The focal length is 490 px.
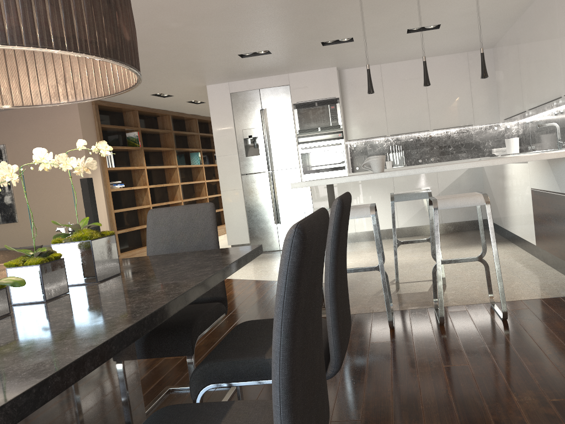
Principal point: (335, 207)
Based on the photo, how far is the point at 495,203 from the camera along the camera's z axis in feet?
19.8

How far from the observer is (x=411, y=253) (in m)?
5.63

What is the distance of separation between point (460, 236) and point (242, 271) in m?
2.87

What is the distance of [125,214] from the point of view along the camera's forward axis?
7.86m

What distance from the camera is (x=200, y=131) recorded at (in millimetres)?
10344

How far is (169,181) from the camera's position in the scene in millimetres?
8976

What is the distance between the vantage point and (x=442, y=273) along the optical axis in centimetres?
403

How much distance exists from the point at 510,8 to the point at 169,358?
4.56 meters

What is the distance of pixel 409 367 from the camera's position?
2506mm

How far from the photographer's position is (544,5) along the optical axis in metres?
4.59

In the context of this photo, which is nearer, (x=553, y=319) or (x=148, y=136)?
(x=553, y=319)

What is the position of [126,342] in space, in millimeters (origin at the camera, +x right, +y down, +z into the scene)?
(-453, 292, 1048)

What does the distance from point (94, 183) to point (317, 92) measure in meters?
3.45

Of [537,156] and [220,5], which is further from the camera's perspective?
[220,5]

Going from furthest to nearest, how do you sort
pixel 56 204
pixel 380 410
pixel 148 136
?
pixel 148 136
pixel 56 204
pixel 380 410

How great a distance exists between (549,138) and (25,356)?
593 cm

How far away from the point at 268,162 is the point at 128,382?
5.38m

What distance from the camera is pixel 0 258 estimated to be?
3529 millimetres

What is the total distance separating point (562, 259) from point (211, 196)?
7584 millimetres

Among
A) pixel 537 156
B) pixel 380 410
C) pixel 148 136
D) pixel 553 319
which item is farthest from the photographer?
pixel 148 136

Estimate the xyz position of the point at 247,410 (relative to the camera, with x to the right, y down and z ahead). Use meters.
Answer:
(-0.22, 0.50, 1.19)

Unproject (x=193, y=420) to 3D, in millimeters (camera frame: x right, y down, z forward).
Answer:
(-342, 514, 1168)

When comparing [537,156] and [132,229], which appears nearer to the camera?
[537,156]
